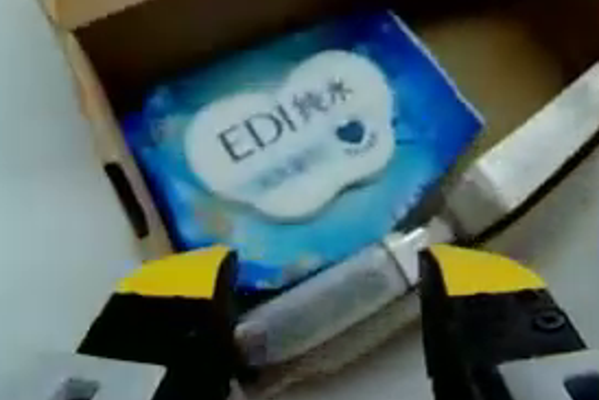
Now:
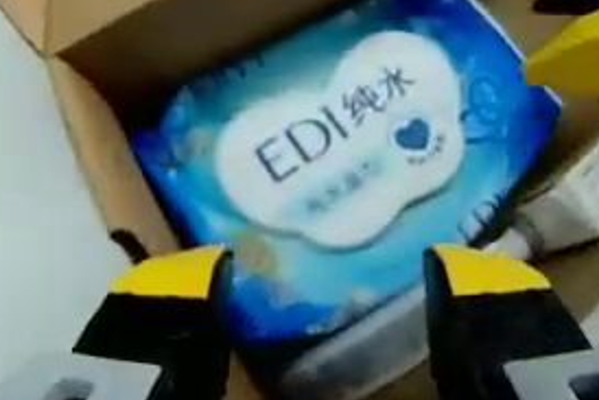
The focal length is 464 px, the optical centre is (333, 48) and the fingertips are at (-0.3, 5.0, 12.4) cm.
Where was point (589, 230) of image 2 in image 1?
[499, 208]
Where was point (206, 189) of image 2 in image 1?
[176, 164]
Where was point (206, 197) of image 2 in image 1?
[176, 172]
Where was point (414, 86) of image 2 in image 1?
[353, 94]
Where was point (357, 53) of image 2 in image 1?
[307, 66]
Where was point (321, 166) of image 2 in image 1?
[273, 151]
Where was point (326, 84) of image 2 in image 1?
[280, 87]
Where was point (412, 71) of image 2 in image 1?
[352, 82]
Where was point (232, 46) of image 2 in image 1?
[204, 52]
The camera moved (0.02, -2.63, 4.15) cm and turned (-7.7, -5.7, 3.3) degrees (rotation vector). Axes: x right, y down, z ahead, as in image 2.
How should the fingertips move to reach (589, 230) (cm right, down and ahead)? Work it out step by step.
Match in image 1: (499, 208)
Lens distortion: too large to triangulate
Estimated depth ≈ 14.0 cm
Right of the camera ≈ 9.3 cm
Down from the camera ≈ 6.6 cm
From the fingertips = (right, down, depth) - fingertips = (9.3, 6.6, 14.0) - (-0.3, 5.0, 12.4) = (9.6, 1.6, 1.6) cm
Between the fingers? no
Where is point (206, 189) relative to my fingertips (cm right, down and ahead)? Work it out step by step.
Match in image 1: (176, 164)
Lens distortion: large, but it mostly cancels out here
Corrected for the turn = (176, 164) rotated by (7.7, 5.7, -3.3) degrees = (234, 104)
Parallax in y = 104 - 189 = -85 px
Pixels from centre = 104 - 48 = 56 px
Depth = (focal length · move down - pixels from centre · move ahead) / parallax = (464 · (-2.63) - 56 · 4.15) / (-85) = (-1220.32 - 232.4) / (-85) = -1452.72 / (-85) = 17.1 cm
Right of the camera ≈ -5.0 cm
Down from the camera ≈ 5.5 cm
From the fingertips = (right, down, depth) - fingertips = (-5.0, 5.5, 17.1) - (-0.3, 5.0, 12.4) = (-4.7, 0.5, 4.7) cm
Between the fingers? no
